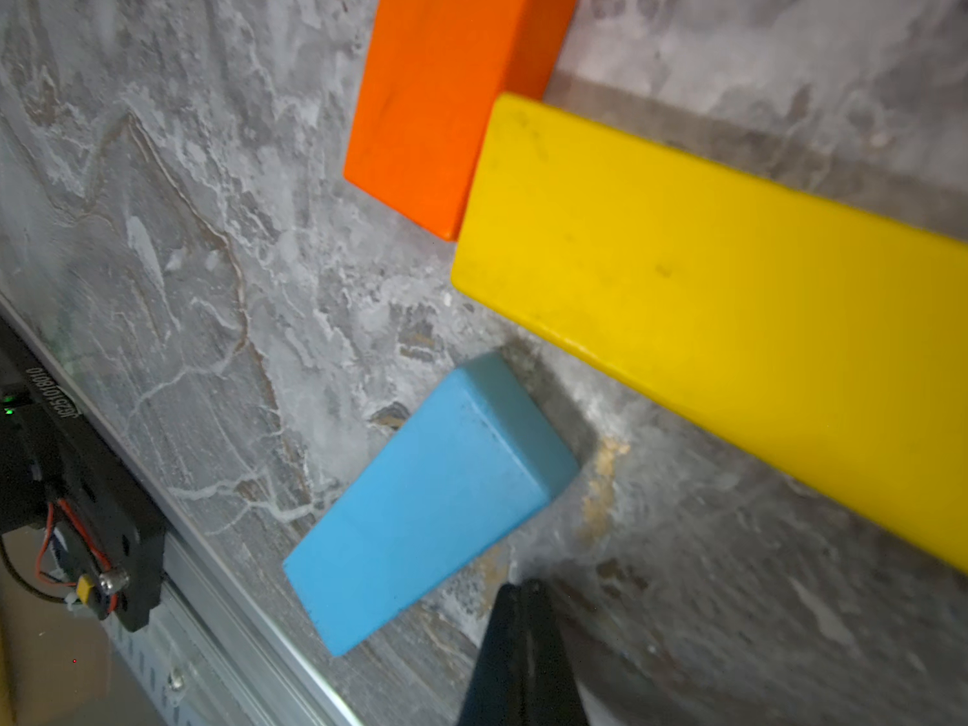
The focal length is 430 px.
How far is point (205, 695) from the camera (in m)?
0.187
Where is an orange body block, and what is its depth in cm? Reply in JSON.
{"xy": [465, 36], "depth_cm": 6.5}
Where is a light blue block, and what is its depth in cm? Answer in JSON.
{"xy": [469, 469], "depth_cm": 8.0}
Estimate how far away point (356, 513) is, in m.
0.098
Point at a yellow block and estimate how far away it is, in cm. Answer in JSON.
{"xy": [951, 383], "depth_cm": 4.5}
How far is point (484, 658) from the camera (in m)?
0.071
